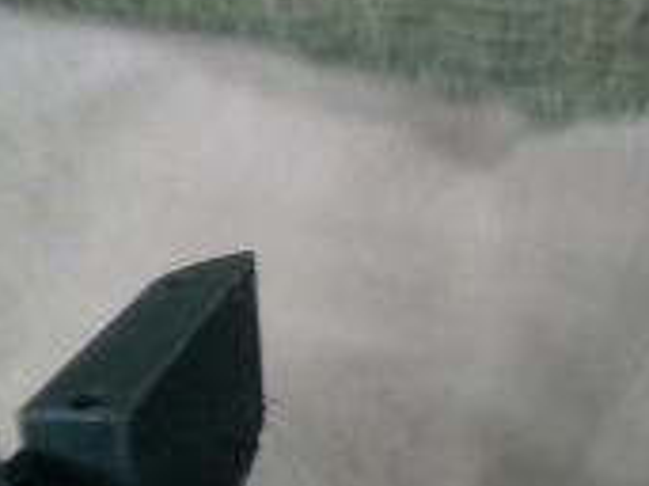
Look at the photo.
[request] Which is nearer to the camera, would you say: point <445, 389> or point <184, 89>?
[reply] point <445, 389>
[request] Looking at this photo, what's the depth of point <32, 252>? [m]
[reply] approximately 0.185 m
[request] Of point <434, 476> and point <66, 180>, which sits deeper in the scene?
[reply] point <66, 180>
